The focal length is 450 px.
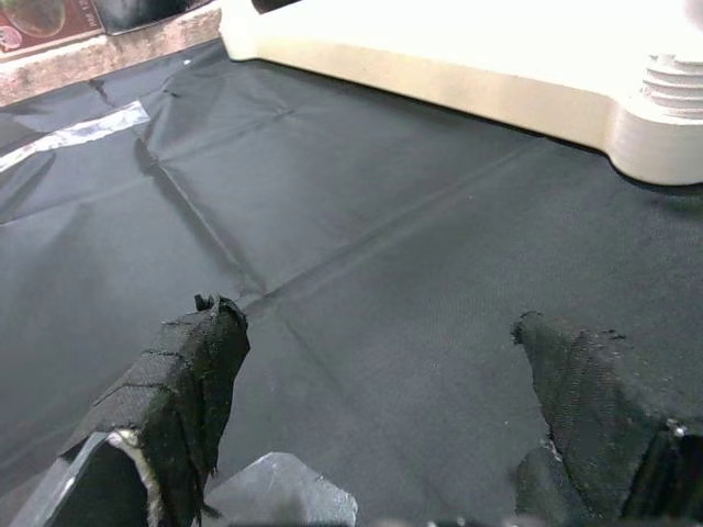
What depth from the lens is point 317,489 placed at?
0.14 metres

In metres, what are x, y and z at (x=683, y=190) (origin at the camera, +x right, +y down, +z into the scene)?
(0.159, -0.035, 0.217)

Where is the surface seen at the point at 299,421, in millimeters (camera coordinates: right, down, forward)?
(-20, 55, 155)

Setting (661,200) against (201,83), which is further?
(201,83)

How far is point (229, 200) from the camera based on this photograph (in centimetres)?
27.9

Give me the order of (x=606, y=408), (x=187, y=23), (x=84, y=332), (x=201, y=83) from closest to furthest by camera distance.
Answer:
(x=606, y=408)
(x=84, y=332)
(x=201, y=83)
(x=187, y=23)

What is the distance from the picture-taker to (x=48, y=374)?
0.19m

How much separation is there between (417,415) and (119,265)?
183 mm

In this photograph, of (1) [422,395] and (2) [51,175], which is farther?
(2) [51,175]

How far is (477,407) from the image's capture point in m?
0.15

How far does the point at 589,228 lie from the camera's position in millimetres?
207

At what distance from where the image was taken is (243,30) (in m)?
0.51

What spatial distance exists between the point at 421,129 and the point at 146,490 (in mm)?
289

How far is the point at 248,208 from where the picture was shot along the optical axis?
268 millimetres

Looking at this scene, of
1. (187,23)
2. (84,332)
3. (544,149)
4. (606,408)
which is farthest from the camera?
(187,23)

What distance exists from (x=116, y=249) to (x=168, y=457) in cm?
22.0

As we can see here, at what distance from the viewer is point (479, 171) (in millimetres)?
260

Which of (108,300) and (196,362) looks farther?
(108,300)

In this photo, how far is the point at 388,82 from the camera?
36.9 centimetres

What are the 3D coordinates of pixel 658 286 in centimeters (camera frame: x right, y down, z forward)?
(11.8, 0.9, 17.5)

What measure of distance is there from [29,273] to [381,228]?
198mm

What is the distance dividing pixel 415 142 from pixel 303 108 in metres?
0.12

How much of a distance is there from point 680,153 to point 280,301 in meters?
0.20
